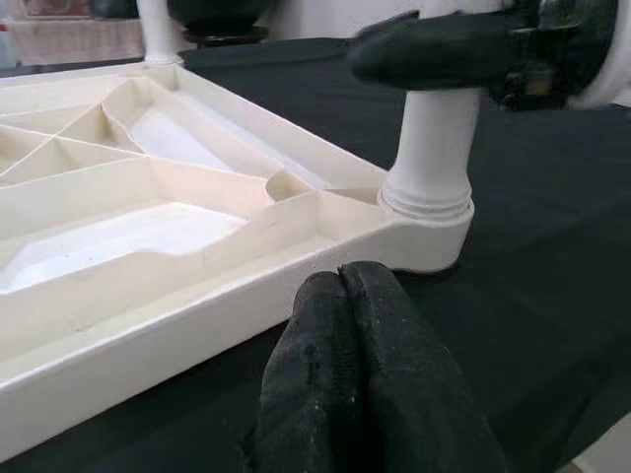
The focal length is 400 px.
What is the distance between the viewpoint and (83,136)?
0.298m

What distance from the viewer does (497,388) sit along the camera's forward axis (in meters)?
0.147

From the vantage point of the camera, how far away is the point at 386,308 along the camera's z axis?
0.072m

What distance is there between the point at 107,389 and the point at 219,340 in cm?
3.8

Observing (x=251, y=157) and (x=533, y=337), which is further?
(x=251, y=157)

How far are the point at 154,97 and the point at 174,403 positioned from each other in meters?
0.350

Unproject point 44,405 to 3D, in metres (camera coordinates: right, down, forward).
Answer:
(-0.078, 0.049, 0.116)

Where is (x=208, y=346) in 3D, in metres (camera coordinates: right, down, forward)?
(-0.039, 0.040, 0.145)

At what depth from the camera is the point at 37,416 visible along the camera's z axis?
0.117 m

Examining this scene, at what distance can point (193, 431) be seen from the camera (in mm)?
129

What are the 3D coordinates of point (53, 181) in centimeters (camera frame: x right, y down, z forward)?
(-14.2, -2.9, 21.7)

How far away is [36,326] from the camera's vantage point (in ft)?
0.472

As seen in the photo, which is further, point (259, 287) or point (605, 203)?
point (605, 203)

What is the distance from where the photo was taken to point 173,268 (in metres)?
0.165

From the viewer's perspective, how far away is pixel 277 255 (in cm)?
19.5

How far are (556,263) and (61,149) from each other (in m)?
0.306

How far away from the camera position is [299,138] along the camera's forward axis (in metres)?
0.286

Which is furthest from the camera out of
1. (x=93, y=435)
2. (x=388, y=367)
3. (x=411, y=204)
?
(x=411, y=204)

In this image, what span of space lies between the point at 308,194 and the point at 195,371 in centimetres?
9.4

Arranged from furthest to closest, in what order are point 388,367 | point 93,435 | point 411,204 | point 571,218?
point 571,218, point 411,204, point 93,435, point 388,367

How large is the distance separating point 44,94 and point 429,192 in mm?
380

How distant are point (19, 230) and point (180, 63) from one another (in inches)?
13.92

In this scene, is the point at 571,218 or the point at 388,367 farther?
the point at 571,218
